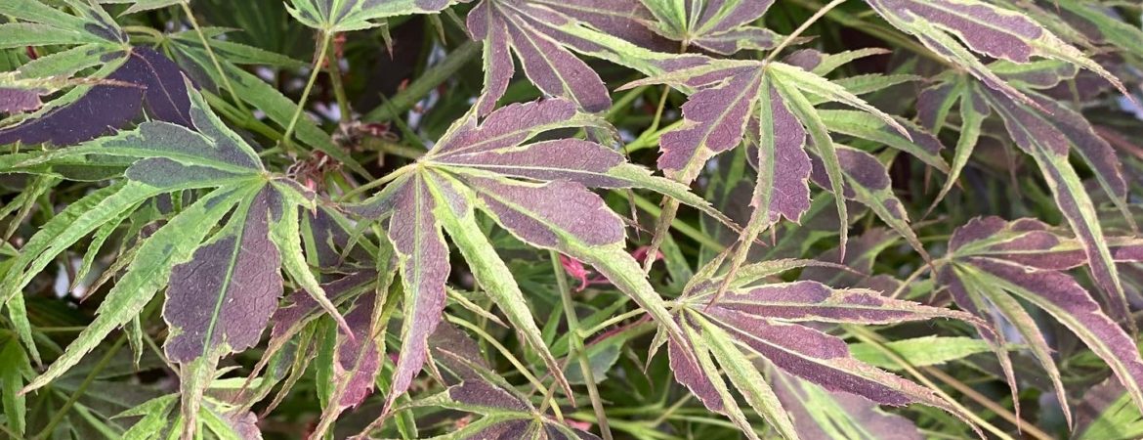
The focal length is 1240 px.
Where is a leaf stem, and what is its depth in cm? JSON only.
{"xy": [308, 89], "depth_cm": 24.1}
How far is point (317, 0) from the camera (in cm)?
24.1
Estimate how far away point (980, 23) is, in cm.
24.4
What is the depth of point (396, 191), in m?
0.227
